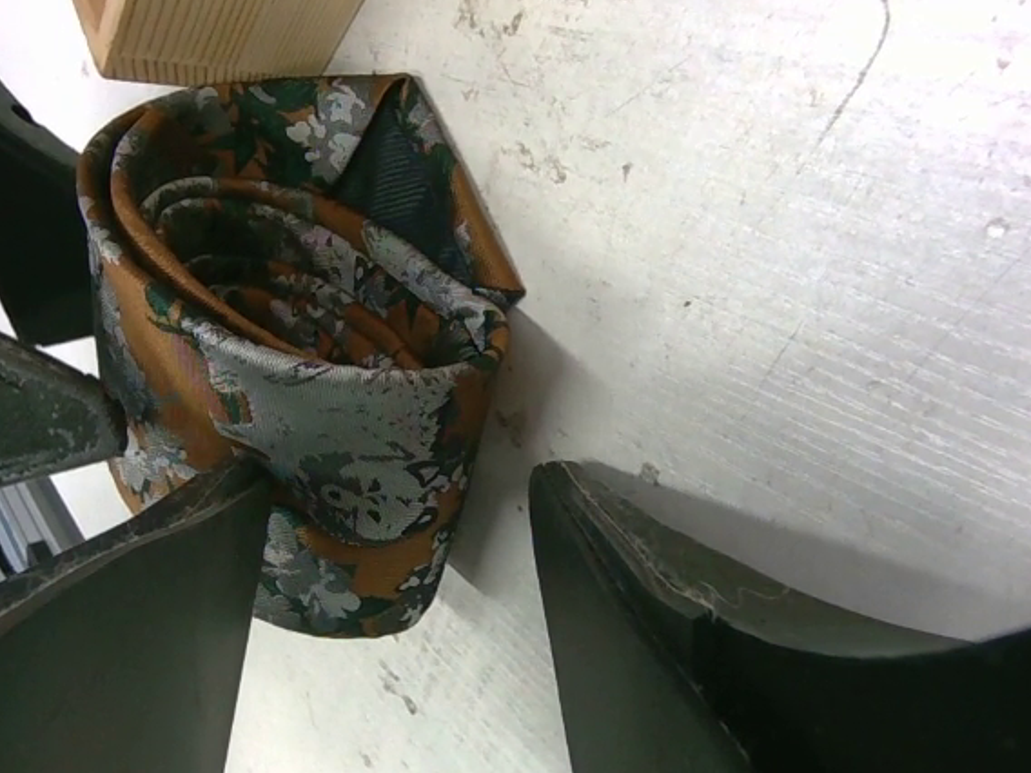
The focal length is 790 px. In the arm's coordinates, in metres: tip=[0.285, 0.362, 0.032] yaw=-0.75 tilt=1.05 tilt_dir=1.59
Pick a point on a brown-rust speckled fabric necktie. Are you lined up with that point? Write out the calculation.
Brown-rust speckled fabric necktie: at (305, 278)
Spot straight below the gripper: (399, 472)
Gap right in the image: about -0.035 m
Gap up in the image: about 0.034 m
Image right, in the arm's axes = (cos(yaw), sin(yaw)) = (cos(-0.75), sin(-0.75)) = (0.732, -0.682)
Image up, in the arm's axes = (-sin(yaw), cos(yaw)) = (0.682, 0.732)
Move = gap right * image right + gap up * image up = -0.035 * (0.732, -0.682) + 0.034 * (0.682, 0.732) = (-0.002, 0.049) m
Target = tip + move = (0.285, 0.362) + (-0.002, 0.049) = (0.283, 0.411) m
Length of the move = sqrt((-0.002)^2 + 0.049^2) = 0.049 m
Lined up (within 0.02 m)? 0.049 >= 0.02, so no
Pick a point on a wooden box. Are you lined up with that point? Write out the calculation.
Wooden box: at (204, 13)
Spot straight below the gripper: (399, 472)
Gap right in the image: about -0.053 m
Gap up in the image: about 0.090 m
Image right, in the arm's axes = (cos(yaw), sin(yaw)) = (cos(-0.75), sin(-0.75)) = (0.732, -0.682)
Image up, in the arm's axes = (-sin(yaw), cos(yaw)) = (0.682, 0.732)
Move = gap right * image right + gap up * image up = -0.053 * (0.732, -0.682) + 0.090 * (0.682, 0.732) = (0.023, 0.102) m
Target = tip + move = (0.285, 0.362) + (0.023, 0.102) = (0.308, 0.464) m
Length of the move = sqrt(0.023^2 + 0.102^2) = 0.105 m
Lined up (within 0.02 m)? 0.105 >= 0.02, so no
